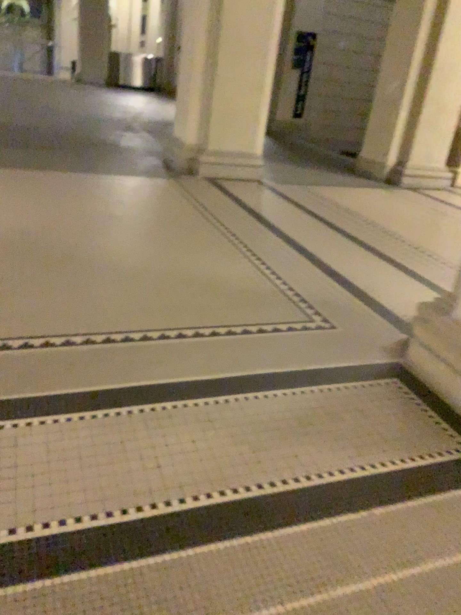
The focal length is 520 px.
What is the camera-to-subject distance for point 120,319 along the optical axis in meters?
2.35

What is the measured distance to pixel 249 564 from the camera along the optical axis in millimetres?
1278

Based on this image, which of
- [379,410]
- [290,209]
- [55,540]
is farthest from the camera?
[290,209]

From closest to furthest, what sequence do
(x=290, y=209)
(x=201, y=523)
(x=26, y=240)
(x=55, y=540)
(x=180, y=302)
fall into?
(x=55, y=540) → (x=201, y=523) → (x=180, y=302) → (x=26, y=240) → (x=290, y=209)

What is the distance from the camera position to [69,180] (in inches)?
181

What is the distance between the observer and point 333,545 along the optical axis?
1363mm

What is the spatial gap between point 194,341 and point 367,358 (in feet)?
2.54

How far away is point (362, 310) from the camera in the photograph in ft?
9.21

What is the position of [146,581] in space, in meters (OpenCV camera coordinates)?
(-0.19, 0.65, 1.20)

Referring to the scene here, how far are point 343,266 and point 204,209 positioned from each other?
1.42m

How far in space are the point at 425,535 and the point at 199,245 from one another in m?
2.40

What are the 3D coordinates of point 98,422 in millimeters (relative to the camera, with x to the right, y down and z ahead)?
(-429, 399, 1686)

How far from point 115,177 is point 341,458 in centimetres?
390

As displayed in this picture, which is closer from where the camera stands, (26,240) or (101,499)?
(101,499)

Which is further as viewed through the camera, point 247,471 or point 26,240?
point 26,240

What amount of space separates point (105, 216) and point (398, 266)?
6.97ft

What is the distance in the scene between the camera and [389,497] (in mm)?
1550

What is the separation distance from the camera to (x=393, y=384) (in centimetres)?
215

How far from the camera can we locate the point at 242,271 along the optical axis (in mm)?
3119

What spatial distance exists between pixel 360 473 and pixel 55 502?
91 centimetres

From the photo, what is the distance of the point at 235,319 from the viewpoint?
250 centimetres

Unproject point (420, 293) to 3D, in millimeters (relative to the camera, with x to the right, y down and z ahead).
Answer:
(1170, -47, 3164)
